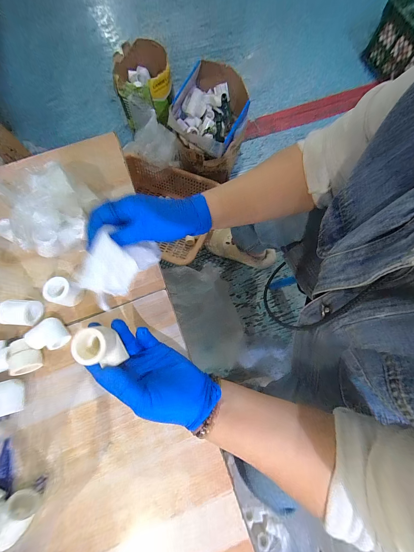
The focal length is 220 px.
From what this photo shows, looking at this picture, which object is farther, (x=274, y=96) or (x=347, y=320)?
(x=274, y=96)

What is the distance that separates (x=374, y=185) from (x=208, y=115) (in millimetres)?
786

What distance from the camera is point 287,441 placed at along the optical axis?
8.98 inches

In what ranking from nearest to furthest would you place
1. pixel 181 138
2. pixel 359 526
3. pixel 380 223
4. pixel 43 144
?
1. pixel 380 223
2. pixel 359 526
3. pixel 181 138
4. pixel 43 144

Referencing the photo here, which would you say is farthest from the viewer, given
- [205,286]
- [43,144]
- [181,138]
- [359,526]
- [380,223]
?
[43,144]

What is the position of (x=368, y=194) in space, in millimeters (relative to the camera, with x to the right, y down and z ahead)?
(142, -71, 190)

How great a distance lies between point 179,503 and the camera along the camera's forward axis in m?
0.261

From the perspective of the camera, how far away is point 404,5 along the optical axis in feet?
2.928

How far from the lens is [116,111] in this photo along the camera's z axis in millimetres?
1164

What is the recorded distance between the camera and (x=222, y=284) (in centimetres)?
81.0

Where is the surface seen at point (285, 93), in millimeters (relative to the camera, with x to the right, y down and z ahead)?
(373, -864, 1030)

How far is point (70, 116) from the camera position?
3.868 feet

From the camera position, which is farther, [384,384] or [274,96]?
[274,96]

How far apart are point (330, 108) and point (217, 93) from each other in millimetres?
597

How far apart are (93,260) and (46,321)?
14.9 cm

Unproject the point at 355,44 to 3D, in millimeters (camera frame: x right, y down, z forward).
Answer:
(809, -1262, 1181)

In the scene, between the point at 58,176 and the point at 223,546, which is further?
the point at 58,176

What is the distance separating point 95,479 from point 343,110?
145.2 centimetres

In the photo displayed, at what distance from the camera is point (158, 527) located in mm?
253

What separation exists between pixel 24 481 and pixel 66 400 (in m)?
0.092

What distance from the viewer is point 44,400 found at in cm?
29.2

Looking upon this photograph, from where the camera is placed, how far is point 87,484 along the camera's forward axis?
0.266m

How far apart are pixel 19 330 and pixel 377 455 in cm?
45.7
